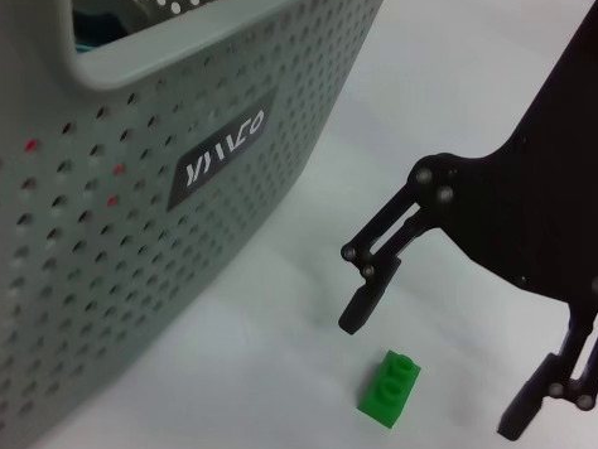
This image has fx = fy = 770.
<question>Depth to the green block, please. No need to be exact. Say it as you would aloud.</question>
<answer>Thirty-one centimetres.</answer>
<question>Does the green block fit in 2.7 centimetres of space side to side? Write 1 for yes and 0 for no.</question>
<answer>1</answer>
